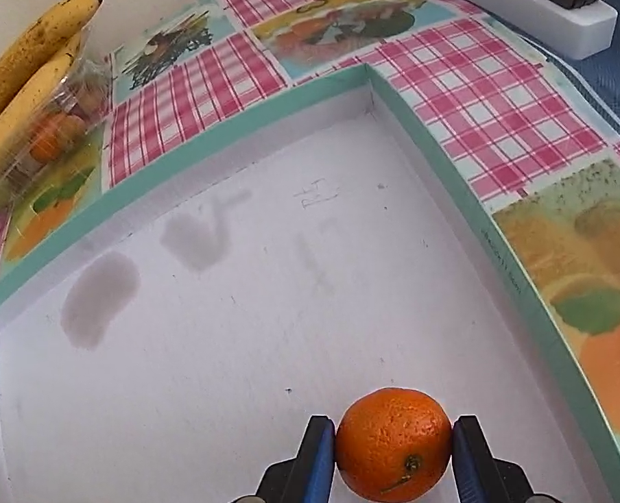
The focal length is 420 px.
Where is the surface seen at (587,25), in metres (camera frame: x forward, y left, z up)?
(0.177, -0.146, 0.139)

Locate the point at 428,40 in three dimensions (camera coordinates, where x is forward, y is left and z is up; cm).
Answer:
(21.5, -6.1, 12.4)

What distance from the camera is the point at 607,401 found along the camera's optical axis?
11.3 centimetres

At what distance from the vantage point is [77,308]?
0.664ft

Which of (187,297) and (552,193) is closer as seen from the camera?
(552,193)

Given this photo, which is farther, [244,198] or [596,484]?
[244,198]

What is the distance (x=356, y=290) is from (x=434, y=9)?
0.196m

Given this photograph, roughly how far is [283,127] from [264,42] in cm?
11.8

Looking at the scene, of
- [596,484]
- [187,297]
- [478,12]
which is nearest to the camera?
[596,484]

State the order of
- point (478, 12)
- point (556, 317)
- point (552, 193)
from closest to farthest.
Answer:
point (556, 317) → point (552, 193) → point (478, 12)

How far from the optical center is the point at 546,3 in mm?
189

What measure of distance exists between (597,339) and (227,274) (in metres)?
0.151

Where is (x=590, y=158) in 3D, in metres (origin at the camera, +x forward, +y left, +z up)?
(0.160, -0.126, 0.049)

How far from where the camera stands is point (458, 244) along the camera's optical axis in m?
0.155

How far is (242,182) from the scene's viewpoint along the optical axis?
201 millimetres

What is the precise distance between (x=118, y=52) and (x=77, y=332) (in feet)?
0.993

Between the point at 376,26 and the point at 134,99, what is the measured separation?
18.7cm

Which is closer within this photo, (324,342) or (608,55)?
(324,342)

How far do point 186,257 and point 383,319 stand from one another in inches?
3.81

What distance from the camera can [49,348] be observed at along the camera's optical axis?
0.198 meters

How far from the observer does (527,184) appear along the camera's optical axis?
16.3 centimetres

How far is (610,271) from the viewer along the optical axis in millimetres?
134

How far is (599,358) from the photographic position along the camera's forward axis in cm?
12.1
